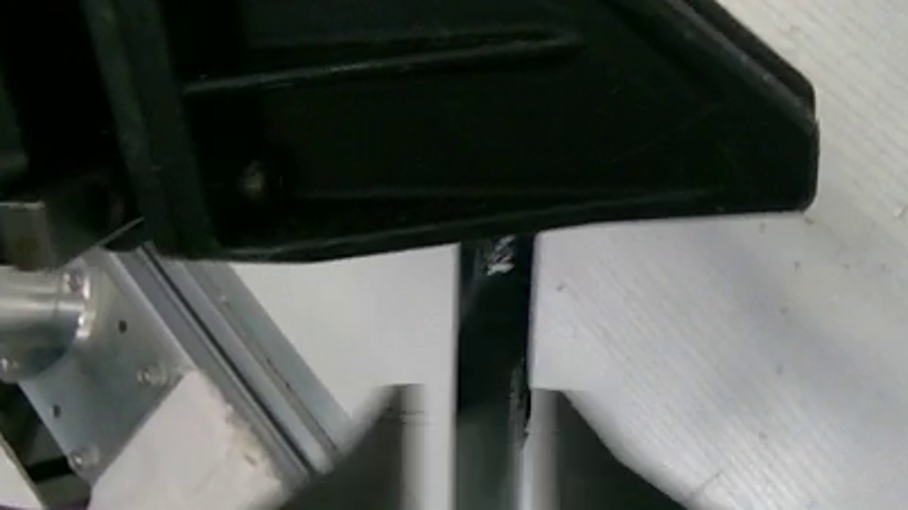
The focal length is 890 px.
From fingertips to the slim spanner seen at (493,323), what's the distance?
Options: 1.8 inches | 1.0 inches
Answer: 1.0 inches
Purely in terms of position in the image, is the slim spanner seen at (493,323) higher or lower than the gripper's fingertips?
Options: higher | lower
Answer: higher
